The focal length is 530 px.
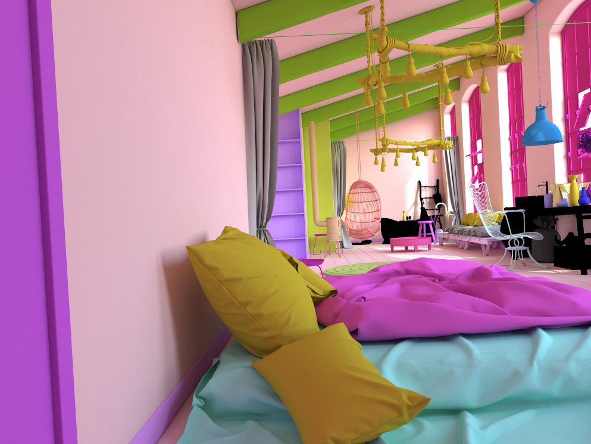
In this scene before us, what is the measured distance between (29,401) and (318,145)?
11323 mm

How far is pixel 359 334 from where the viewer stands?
98.2 inches

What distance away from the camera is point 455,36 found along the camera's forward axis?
356 inches

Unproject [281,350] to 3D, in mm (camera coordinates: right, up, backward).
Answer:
(-58, -542, -2223)

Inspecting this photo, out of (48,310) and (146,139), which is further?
(146,139)

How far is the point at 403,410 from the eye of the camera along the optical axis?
1.83 meters

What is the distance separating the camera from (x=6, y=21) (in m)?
1.24

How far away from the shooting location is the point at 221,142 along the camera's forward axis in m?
4.03

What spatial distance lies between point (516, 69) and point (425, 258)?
25.3 feet

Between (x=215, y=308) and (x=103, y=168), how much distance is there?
3.12 ft

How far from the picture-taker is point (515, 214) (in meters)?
8.20

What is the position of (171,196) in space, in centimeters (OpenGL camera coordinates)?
(-59, 12, -254)

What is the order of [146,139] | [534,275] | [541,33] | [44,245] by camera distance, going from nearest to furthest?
[44,245]
[146,139]
[534,275]
[541,33]

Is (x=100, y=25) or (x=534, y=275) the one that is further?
(x=534, y=275)

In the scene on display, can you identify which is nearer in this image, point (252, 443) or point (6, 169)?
point (6, 169)

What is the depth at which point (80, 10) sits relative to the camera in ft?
5.30

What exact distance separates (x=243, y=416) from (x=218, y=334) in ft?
4.13

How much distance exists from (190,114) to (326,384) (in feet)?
5.85

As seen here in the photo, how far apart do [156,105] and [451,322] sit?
66.6 inches

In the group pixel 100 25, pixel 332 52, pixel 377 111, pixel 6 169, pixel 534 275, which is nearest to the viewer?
pixel 6 169

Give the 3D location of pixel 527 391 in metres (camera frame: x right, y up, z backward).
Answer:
(0.96, -0.70, -2.16)

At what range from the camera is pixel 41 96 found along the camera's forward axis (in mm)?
1341

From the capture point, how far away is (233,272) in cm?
235
